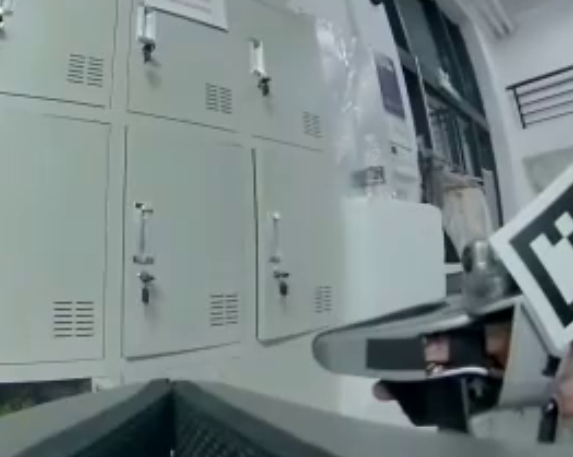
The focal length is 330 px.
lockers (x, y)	x=136, y=206
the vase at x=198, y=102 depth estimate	no vase in view
